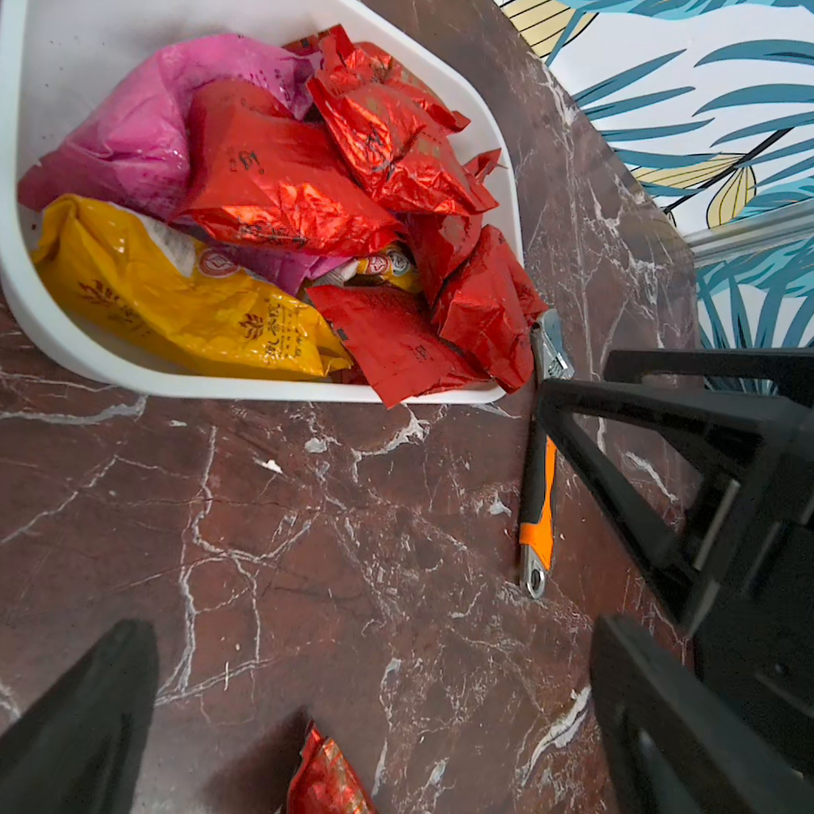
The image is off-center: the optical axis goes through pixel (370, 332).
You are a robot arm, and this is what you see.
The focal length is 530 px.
Query: Estimate the yellow packet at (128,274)'s position minus the fingertip point, component-wise along the camera axes x right, y down, z forward, in inches.
Result: (-2.8, -2.7, 2.3)
